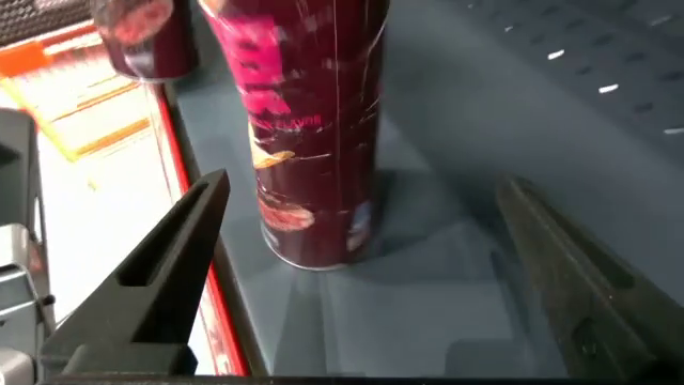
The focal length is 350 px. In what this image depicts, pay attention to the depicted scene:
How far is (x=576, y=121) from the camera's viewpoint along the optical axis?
26.9 centimetres

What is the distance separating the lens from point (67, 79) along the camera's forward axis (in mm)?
736

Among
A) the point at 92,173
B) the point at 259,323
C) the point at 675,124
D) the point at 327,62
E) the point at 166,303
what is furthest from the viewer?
the point at 92,173

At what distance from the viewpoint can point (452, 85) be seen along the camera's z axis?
29.7 cm

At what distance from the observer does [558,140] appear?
0.260 m

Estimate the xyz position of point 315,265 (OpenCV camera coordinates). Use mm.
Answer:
(-14, 41, 192)

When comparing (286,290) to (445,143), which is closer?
(286,290)

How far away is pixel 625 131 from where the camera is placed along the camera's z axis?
25.7 cm

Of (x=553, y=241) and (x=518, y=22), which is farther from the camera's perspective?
(x=518, y=22)

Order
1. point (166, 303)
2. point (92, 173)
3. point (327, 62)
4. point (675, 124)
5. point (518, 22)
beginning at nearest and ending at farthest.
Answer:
point (166, 303), point (327, 62), point (675, 124), point (518, 22), point (92, 173)

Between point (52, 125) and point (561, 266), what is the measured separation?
3.703ft

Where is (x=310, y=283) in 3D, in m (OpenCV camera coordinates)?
(-0.017, 0.051, 0.194)

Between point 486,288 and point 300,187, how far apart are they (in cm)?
12.3

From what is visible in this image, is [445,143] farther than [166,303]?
Yes

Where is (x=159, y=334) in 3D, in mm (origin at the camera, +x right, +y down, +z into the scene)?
(-38, 30, 74)

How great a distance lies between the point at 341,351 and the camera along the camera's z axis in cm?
17.3

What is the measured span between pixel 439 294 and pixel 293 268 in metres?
0.083

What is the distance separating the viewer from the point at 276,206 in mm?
159

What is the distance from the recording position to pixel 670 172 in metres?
0.239

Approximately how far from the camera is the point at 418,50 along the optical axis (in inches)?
12.70

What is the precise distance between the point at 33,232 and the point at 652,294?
0.495m

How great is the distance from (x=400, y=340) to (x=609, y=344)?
116 millimetres

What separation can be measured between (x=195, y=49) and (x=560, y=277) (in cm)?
29.5
